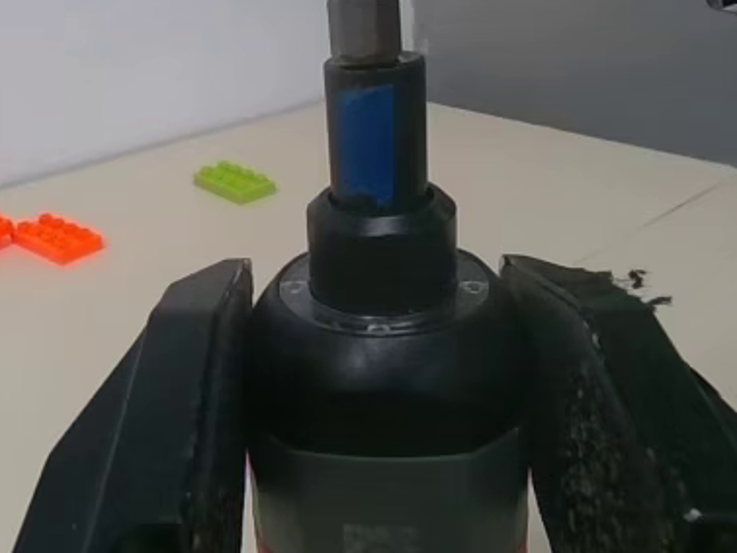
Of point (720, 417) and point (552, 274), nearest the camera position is point (720, 417).
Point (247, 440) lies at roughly 3.4 inches from the camera.
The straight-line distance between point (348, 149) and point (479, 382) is 1.1 inches.
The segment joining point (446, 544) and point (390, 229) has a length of 1.3 inches.
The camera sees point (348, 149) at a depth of 3.1 inches.
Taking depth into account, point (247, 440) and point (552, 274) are 1.5 inches apart.
